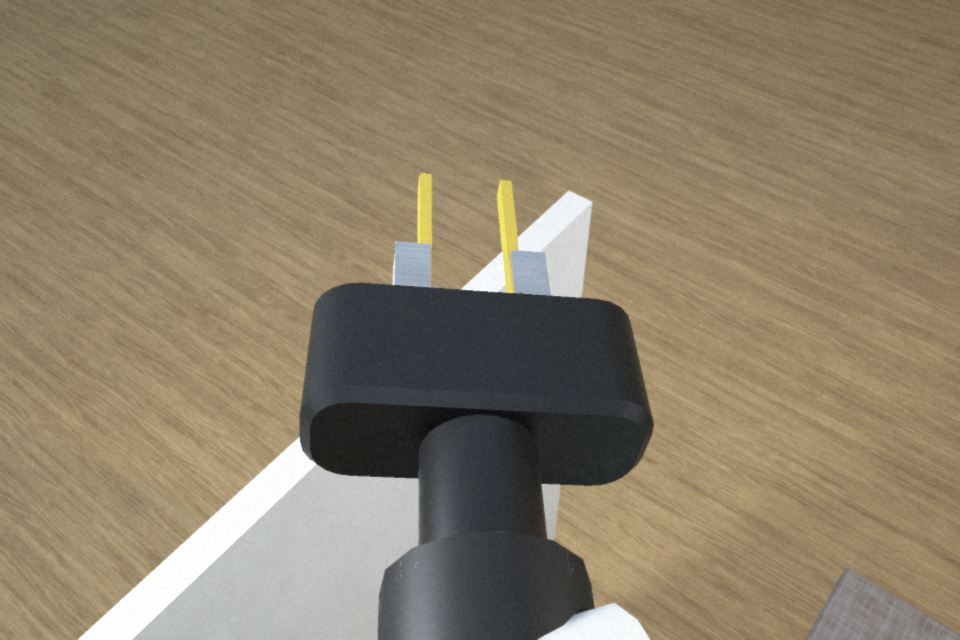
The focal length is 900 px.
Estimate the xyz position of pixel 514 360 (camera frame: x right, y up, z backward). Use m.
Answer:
(0.013, -0.015, -0.339)

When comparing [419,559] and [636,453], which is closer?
[419,559]

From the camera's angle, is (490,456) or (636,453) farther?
(636,453)

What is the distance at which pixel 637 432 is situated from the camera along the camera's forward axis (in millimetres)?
339

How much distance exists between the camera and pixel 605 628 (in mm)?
250

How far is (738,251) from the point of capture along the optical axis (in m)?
1.845

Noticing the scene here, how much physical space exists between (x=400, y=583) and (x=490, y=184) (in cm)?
175.9

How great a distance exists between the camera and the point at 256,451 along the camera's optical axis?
5.006 ft

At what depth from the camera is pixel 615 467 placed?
0.354 meters

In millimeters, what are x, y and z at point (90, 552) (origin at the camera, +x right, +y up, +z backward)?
(-606, -362, -1402)

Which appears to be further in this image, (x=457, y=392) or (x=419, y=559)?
(x=457, y=392)

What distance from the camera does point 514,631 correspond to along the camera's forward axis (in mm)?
252

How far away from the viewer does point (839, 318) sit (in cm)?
171.9

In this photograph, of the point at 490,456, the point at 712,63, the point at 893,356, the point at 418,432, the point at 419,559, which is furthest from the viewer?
the point at 712,63

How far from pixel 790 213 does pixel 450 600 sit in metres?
1.818

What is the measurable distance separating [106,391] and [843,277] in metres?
1.420

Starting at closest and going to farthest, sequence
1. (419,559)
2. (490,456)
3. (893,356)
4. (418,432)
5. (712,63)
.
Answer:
(419,559) → (490,456) → (418,432) → (893,356) → (712,63)

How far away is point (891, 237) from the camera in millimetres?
1870

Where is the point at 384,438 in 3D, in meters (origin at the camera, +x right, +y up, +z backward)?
(-0.036, -0.044, -0.335)

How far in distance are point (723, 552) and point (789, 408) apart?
32.1 cm

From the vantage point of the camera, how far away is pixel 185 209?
194.4cm

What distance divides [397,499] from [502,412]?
0.979 ft

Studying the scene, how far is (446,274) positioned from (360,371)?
1.485 m
